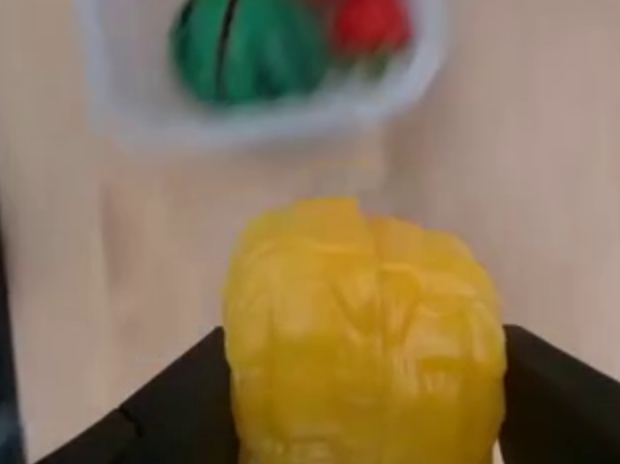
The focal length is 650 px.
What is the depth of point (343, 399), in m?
0.083
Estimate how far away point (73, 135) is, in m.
0.313
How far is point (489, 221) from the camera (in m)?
0.271
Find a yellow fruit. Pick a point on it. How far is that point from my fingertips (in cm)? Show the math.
Where the fingertips would meet: at (384, 354), depth ≈ 10.9 cm
Yellow fruit: at (363, 331), depth ≈ 8.4 cm
Forward = object depth - fingertip depth = 8.4 - 10.9 = -2.5 cm
Right of the fingertips ≈ -0.5 cm
Down from the fingertips ≈ -0.7 cm
Total distance = sqrt(forward^2 + right^2 + down^2) = sqrt((-2.5)^2 + (-0.5)^2 + (-0.7)^2) = 2.6 cm
